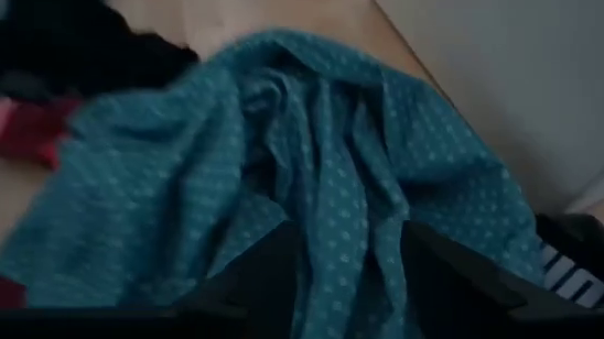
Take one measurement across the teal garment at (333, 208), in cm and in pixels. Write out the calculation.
True size ~ 24.1 cm
Endpoints: (64, 144), (538, 258)
Apparent size = sqrt((538 - 64)**2 + (258 - 144)**2) = 488 px
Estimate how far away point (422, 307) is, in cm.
8.9
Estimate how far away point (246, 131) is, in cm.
20.6
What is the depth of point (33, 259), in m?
0.181
